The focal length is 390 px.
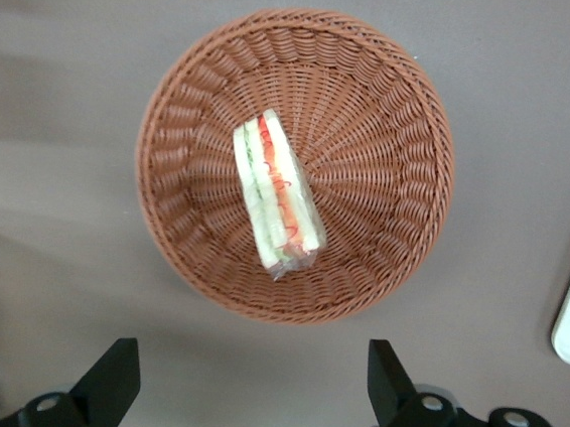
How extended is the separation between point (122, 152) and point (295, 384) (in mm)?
340

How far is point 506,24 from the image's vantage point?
374mm

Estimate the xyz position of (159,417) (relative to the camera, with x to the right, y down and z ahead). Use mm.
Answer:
(-163, 265, 500)

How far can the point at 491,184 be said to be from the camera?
41.0cm

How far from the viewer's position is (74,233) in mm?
444

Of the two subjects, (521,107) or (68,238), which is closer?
(521,107)

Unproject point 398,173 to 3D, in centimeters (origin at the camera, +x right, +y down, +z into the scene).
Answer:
(11.6, -4.1, 40.0)

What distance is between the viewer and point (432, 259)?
1.420 ft

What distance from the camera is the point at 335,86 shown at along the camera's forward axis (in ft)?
1.253

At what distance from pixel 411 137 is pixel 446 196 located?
0.067m

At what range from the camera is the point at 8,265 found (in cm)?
45.7

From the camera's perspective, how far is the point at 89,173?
426 mm

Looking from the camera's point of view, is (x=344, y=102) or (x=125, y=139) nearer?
(x=344, y=102)

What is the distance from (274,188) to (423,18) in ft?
0.735

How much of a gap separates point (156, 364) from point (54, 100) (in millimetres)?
325

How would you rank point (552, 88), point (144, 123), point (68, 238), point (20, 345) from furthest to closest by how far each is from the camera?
point (20, 345) → point (68, 238) → point (552, 88) → point (144, 123)

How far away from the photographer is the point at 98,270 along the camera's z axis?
454 millimetres
